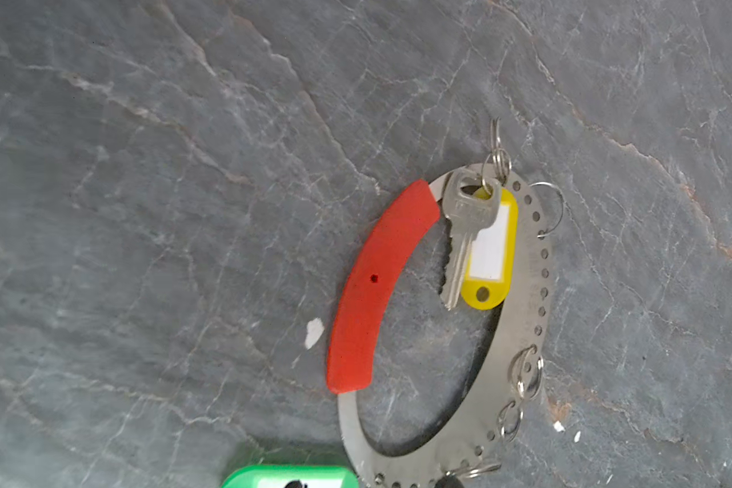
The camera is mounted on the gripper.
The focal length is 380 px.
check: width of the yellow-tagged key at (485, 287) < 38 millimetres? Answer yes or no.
yes
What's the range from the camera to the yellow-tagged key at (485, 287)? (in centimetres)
16.4 centimetres
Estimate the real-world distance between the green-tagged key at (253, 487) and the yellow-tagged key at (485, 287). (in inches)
4.5 inches
